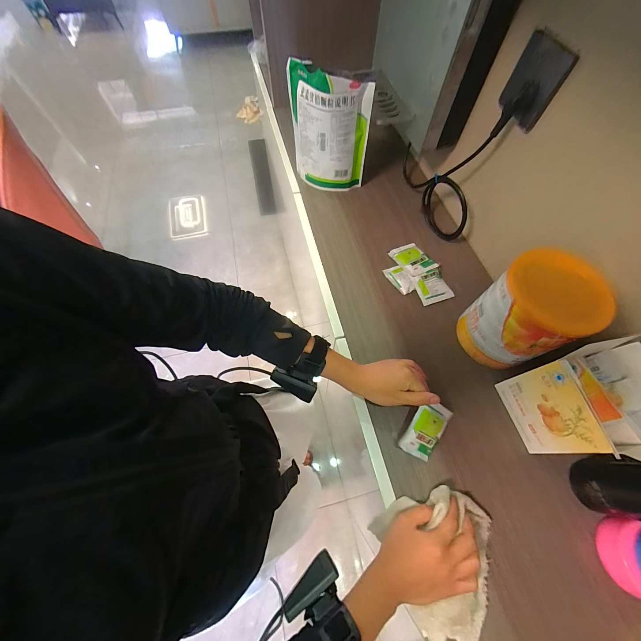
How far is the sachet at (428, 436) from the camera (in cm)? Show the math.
Opposite edges: (440, 404), (410, 455)
Real size ≈ 8.6 cm
Apparent size = √((440 − 410)² + (455 − 404)²) = 59 px
Focal length ≈ 270 px
Depth = focal length × real size ÷ apparent size = 270 × 8.6 ÷ 59 = 39.4 cm
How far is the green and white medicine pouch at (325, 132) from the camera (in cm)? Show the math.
Opposite edges: (318, 67), (318, 189)
Real size ≈ 25.7 cm
Apparent size = 189 − 67 = 122 px
Depth = focal length × real size ÷ apparent size = 270 × 25.7 ÷ 122 = 56.9 cm
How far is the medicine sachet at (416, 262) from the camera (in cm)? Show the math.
Opposite edges: (388, 253), (439, 266)
Real size ≈ 10.9 cm
Apparent size = √((439 − 388)² + (266 − 253)²) = 53 px
Depth = focal length × real size ÷ apparent size = 270 × 10.9 ÷ 53 = 55.5 cm
